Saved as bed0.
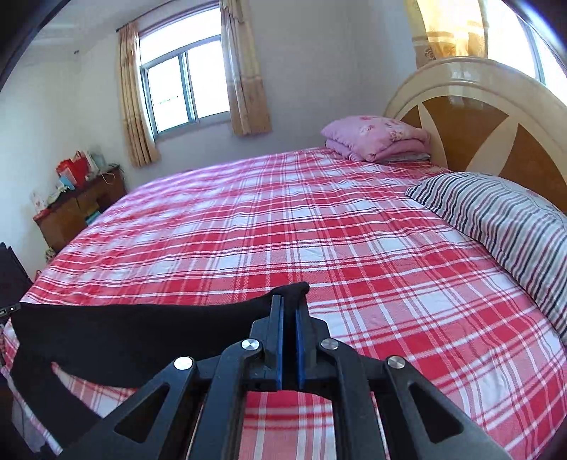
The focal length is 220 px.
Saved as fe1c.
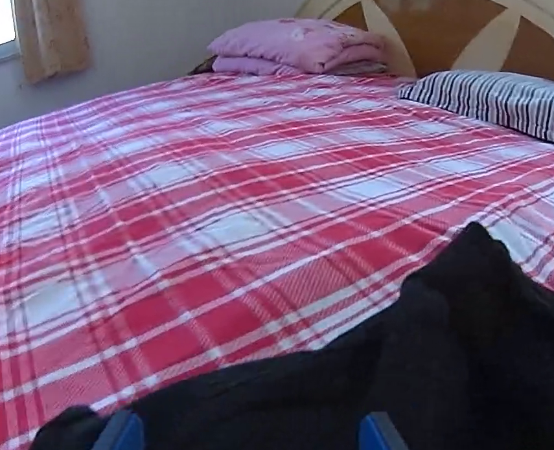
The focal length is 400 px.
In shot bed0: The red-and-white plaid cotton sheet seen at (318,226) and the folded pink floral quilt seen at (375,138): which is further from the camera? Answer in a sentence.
The folded pink floral quilt is farther.
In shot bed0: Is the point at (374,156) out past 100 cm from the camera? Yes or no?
no
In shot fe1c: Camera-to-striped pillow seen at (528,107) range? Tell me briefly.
About 69.6 cm.
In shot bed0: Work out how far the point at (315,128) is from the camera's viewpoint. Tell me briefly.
About 190.9 cm from the camera.
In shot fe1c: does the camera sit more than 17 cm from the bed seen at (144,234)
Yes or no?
yes
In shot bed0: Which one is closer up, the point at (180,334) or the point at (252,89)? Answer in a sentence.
The point at (180,334) is in front.
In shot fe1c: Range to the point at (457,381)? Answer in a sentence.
It's roughly 14.4 cm from the lens.
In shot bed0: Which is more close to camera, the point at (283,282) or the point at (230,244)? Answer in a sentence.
Pretty sure it's the point at (283,282).
